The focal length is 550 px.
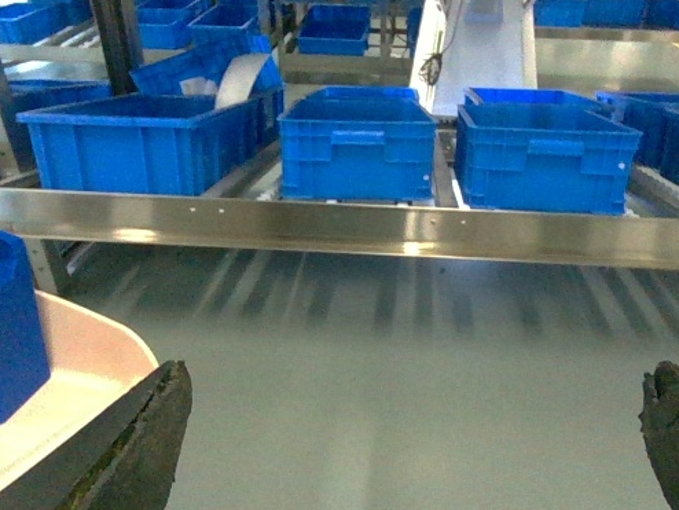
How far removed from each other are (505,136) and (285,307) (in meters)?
0.675

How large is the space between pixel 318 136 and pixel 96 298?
2.458ft

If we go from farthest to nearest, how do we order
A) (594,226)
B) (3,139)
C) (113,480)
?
1. (3,139)
2. (594,226)
3. (113,480)

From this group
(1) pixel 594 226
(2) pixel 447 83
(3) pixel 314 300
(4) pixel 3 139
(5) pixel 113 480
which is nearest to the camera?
(5) pixel 113 480

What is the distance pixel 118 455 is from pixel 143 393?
0.041 ft

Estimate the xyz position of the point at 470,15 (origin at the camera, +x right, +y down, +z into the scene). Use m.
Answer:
(0.492, -0.900, 2.054)

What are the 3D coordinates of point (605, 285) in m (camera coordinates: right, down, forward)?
(0.716, 0.082, 1.459)

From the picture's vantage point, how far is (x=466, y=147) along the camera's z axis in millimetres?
1103

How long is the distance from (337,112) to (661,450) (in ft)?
4.727

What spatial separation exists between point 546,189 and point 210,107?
88.4 cm

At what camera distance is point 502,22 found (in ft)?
6.705

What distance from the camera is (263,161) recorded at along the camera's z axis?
1.395 metres

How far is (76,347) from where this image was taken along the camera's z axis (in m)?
0.276

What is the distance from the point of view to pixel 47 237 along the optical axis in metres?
1.149

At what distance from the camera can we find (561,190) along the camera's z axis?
1.057m

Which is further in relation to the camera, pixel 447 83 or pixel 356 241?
pixel 447 83

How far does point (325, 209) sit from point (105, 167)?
433mm

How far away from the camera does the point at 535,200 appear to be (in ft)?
3.511

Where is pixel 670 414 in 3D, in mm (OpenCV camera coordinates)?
(54, 26, 88)

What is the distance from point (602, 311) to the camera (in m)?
1.356

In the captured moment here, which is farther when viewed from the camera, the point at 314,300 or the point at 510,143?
the point at 314,300

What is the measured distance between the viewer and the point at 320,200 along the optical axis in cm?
113.4

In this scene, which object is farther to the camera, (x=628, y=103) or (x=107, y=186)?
(x=628, y=103)
